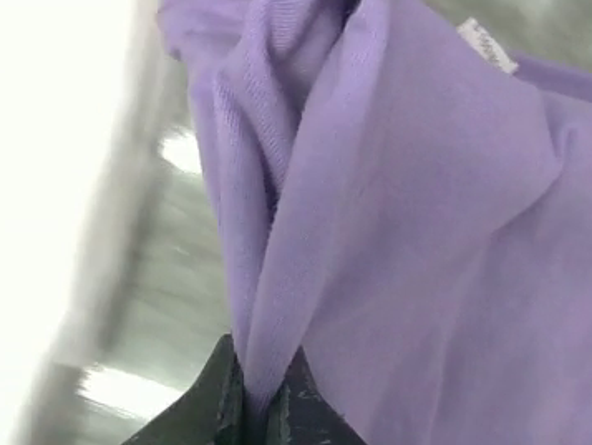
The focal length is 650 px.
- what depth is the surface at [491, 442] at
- 21.7 cm
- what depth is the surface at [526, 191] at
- 20.0 cm
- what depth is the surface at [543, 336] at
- 21.6 cm
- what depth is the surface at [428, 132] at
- 17.7 cm
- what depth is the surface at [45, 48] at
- 22.4 cm
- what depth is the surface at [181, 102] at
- 24.8 cm
